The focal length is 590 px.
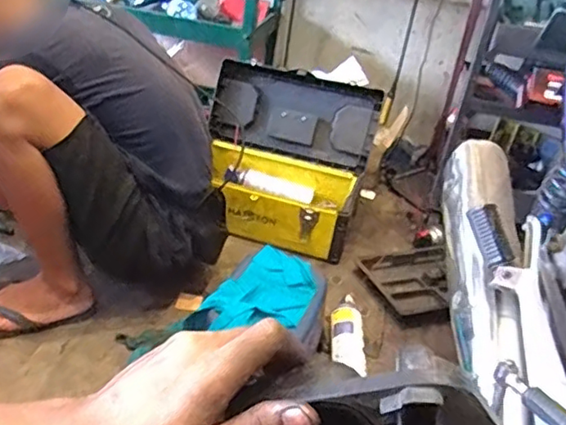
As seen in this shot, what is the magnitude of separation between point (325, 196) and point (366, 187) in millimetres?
299

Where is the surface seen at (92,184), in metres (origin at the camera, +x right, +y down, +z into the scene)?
(-0.336, -0.049, 1.020)

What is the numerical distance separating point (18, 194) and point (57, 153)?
0.118 m

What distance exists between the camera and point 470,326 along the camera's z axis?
85.7cm

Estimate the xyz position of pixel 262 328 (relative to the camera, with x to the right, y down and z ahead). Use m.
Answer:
(-0.011, 0.061, 0.309)

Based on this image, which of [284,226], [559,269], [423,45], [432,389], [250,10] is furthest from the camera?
[423,45]

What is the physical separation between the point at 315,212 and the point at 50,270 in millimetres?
644

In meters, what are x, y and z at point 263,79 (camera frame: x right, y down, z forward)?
(-0.057, -0.385, 1.715)

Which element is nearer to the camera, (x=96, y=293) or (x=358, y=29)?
(x=96, y=293)

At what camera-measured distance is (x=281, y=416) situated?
11.30 inches

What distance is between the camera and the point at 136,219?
1.090 meters

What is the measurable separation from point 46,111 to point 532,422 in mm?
802

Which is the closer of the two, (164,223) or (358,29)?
(164,223)

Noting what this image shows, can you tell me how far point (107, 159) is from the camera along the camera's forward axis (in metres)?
1.011

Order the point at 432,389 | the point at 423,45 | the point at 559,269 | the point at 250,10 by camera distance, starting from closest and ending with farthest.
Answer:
the point at 432,389 → the point at 559,269 → the point at 250,10 → the point at 423,45

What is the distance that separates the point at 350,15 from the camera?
2006mm

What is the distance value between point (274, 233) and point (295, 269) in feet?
1.176

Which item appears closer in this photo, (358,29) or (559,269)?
(559,269)

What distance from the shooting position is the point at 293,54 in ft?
6.900

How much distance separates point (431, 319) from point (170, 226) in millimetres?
639

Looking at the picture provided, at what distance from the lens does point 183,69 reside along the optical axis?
7.096 feet

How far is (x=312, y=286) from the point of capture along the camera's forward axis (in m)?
1.123

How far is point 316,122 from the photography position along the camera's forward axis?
1.735 m
